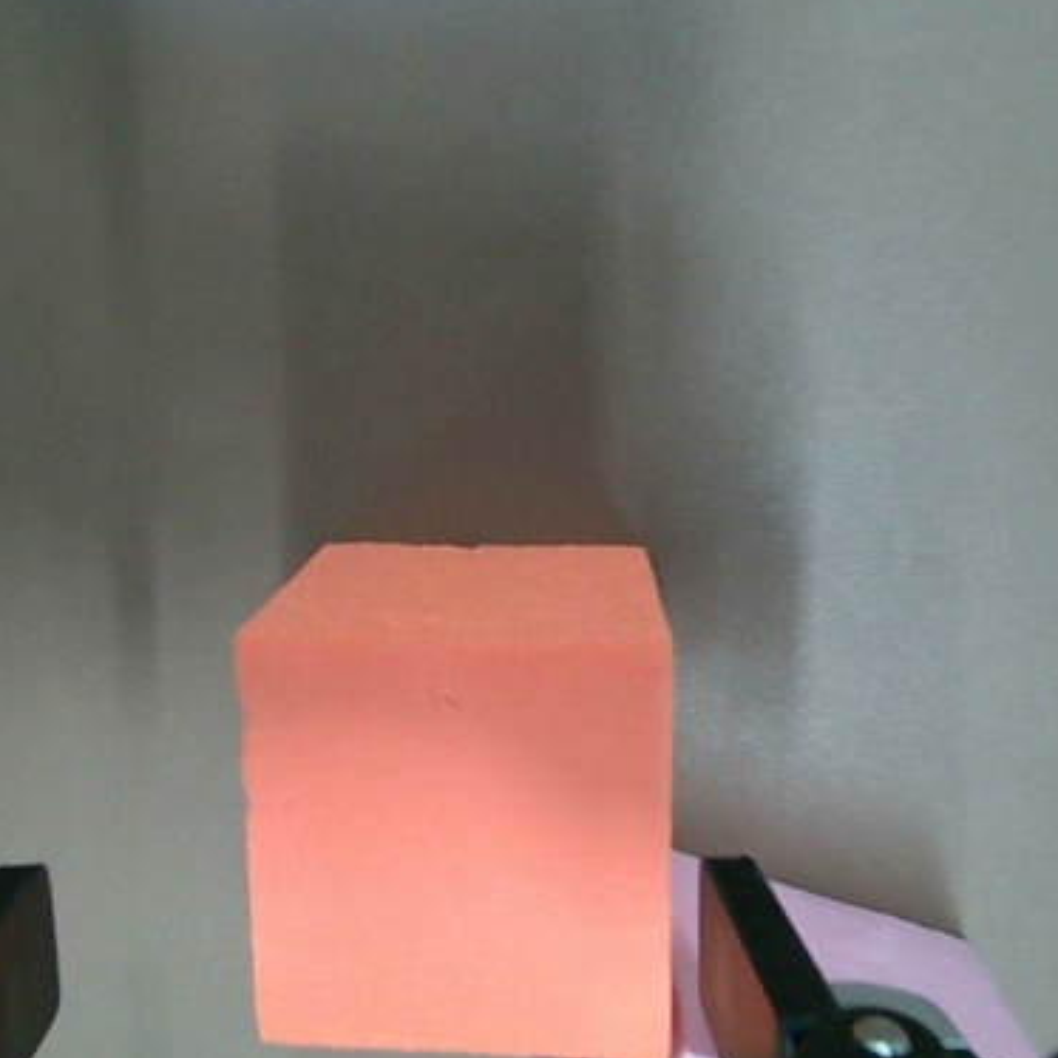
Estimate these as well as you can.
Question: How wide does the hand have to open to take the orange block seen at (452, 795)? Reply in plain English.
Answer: The orange block seen at (452, 795) has a width of 56 millimetres.

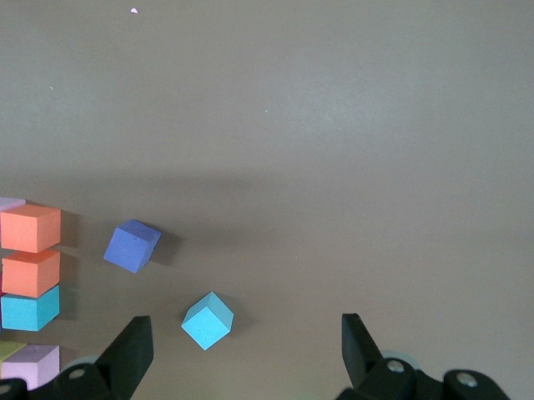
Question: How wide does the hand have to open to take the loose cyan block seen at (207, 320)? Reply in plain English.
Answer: The loose cyan block seen at (207, 320) has a width of 78 millimetres.

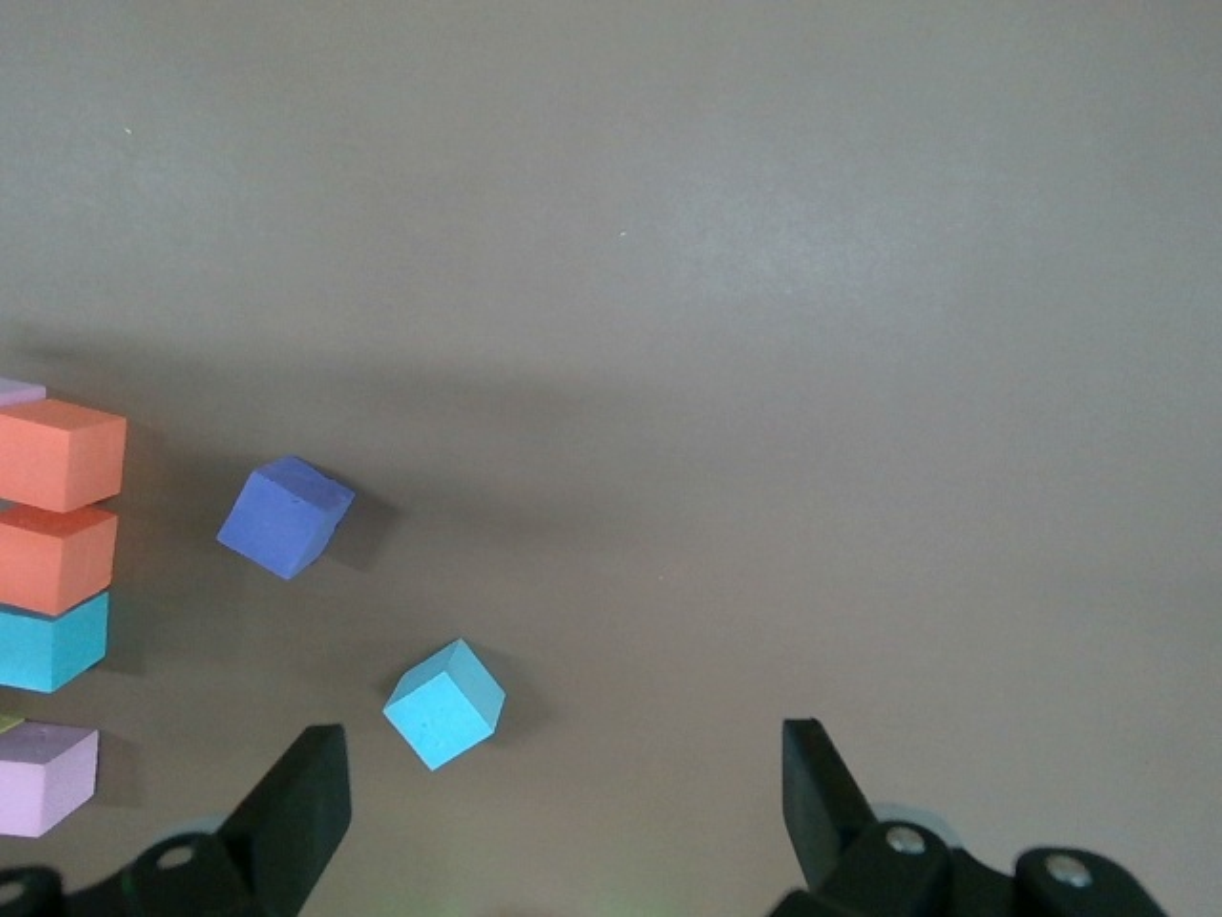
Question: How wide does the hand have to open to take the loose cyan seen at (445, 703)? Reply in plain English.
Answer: The loose cyan seen at (445, 703) has a width of 80 millimetres.

